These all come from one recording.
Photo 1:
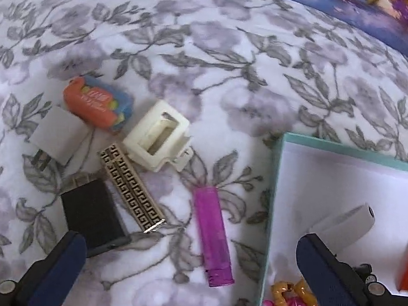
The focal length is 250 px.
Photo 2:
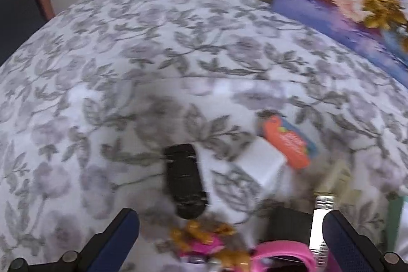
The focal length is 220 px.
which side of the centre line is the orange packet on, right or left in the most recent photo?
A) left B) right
B
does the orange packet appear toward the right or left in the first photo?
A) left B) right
A
